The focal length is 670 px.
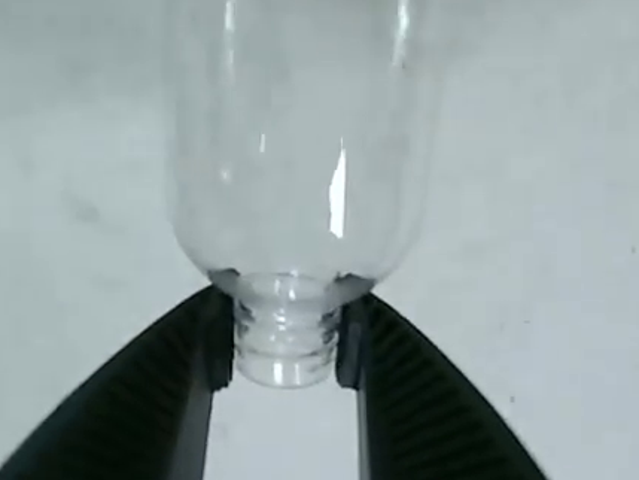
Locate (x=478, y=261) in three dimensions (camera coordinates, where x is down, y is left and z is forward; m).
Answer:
(0.007, -0.049, 0.208)

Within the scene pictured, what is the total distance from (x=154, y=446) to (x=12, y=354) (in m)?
0.175

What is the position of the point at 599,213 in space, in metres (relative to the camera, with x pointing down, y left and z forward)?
(-0.008, -0.082, 0.199)

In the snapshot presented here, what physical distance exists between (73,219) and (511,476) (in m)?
0.170

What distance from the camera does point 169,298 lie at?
0.230m

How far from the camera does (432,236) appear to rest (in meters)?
0.206

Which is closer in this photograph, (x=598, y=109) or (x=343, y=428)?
(x=598, y=109)

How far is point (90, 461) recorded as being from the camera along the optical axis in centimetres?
8.8

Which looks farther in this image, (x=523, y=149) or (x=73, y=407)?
(x=523, y=149)

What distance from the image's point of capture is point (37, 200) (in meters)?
0.214

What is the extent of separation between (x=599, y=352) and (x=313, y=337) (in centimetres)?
13.1

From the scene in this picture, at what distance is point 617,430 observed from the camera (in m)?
0.237

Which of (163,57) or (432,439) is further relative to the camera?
(163,57)

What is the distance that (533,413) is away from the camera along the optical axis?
0.774 feet

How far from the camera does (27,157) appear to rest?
8.18 inches

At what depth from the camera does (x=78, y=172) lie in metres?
0.209
